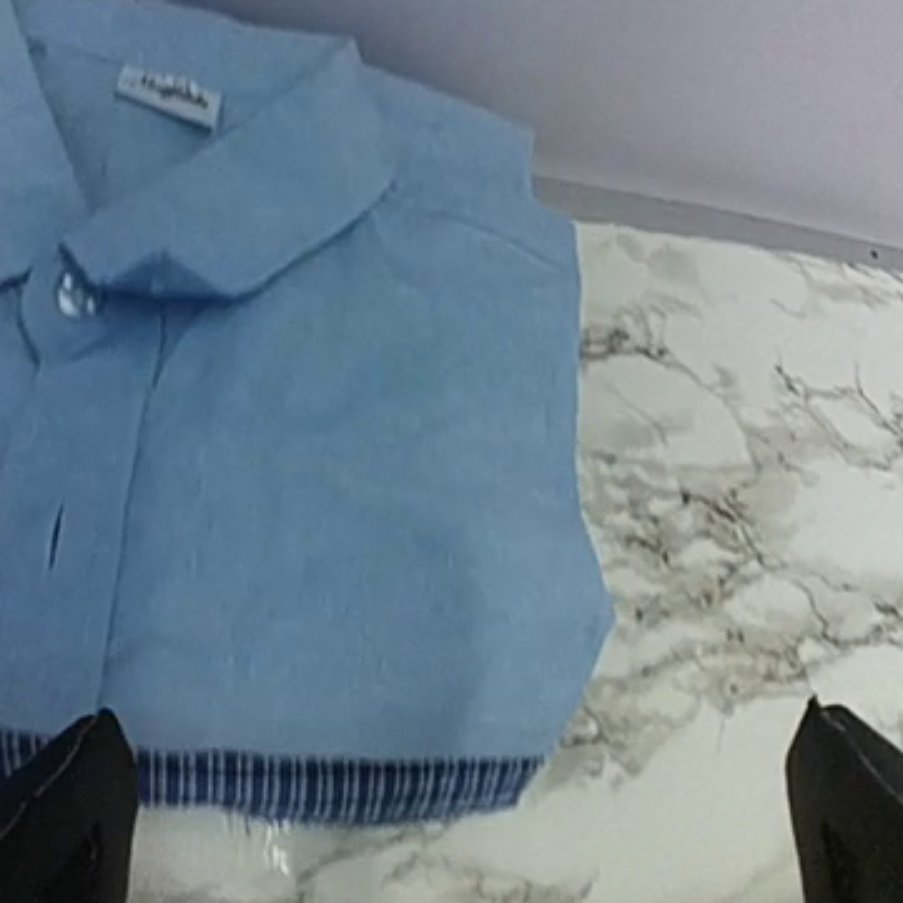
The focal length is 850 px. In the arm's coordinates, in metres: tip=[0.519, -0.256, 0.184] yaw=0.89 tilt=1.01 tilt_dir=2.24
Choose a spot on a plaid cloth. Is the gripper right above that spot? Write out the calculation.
Plaid cloth: at (191, 778)
Spot straight below the gripper: (309, 776)
Offset right in the image ≈ -0.031 m
Offset up in the image ≈ -0.003 m
Image right, in the arm's axes = (cos(yaw), sin(yaw)) = (cos(0.89), sin(0.89)) = (0.629, 0.777)
Image up, in the arm's axes = (-sin(yaw), cos(yaw)) = (-0.777, 0.629)
Move = offset right × image right + offset up × image up = -0.031 × (0.629, 0.777) + (-0.003) × (-0.777, 0.629) = (-0.017, -0.026) m
Target = tip + move = (0.519, -0.256) + (-0.017, -0.026) = (0.502, -0.282) m
Length of the move = √((-0.017)² + (-0.026)²) = 0.031 m
Lined up (within 0.02 m)? 0.031 ≥ 0.02, so no
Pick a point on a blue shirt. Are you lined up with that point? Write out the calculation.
Blue shirt: at (106, 349)
Spot straight below the gripper: (309, 776)
Offset right in the image ≈ -0.062 m
Offset up in the image ≈ 0.094 m
Image right, in the arm's axes = (cos(yaw), sin(yaw)) = (cos(0.89), sin(0.89)) = (0.629, 0.777)
Image up, in the arm's axes = (-sin(yaw), cos(yaw)) = (-0.777, 0.629)
Move = offset right × image right + offset up × image up = -0.062 × (0.629, 0.777) + 0.094 × (-0.777, 0.629) = (-0.112, 0.011) m
Target = tip + move = (0.519, -0.256) + (-0.112, 0.011) = (0.407, -0.245) m
Length of the move = √((-0.112)² + 0.011²) = 0.113 m
Lined up (within 0.02 m)? 0.113 ≥ 0.02, so no
